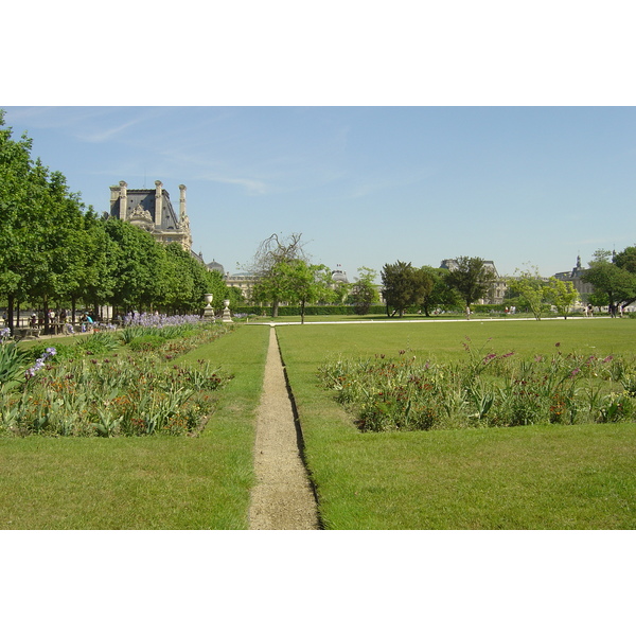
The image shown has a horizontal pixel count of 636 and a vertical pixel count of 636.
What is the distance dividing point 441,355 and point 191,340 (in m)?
10.4

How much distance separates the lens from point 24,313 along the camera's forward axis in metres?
65.4

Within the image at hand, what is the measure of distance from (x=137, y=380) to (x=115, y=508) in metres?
5.62

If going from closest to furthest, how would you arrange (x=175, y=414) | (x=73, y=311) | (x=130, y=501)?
(x=130, y=501), (x=175, y=414), (x=73, y=311)

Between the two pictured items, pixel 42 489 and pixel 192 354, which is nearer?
pixel 42 489

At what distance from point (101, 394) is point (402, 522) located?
20.4ft

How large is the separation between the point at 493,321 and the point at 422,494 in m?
46.3

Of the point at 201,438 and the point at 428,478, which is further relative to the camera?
the point at 201,438

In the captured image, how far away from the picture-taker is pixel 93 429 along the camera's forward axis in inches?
294

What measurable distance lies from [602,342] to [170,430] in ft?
59.6

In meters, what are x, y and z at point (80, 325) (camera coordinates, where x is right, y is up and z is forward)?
(-15.03, -0.50, 35.84)

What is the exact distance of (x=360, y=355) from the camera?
52.8 feet

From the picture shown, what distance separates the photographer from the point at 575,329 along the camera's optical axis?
32.2 metres

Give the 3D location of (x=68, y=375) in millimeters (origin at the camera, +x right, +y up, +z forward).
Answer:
(-4046, -936, 9195)

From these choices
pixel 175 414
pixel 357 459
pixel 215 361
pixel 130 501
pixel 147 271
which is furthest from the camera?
pixel 147 271

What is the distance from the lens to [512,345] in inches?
819

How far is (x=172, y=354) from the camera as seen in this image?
1642 cm

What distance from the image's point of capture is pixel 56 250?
2603cm

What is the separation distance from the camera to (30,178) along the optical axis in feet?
81.1

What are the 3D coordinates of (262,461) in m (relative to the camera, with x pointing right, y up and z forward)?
(-0.63, -1.63, 6.45)

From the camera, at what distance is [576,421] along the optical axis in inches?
315

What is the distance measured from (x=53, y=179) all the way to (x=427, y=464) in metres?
28.3

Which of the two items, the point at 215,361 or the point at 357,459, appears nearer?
the point at 357,459
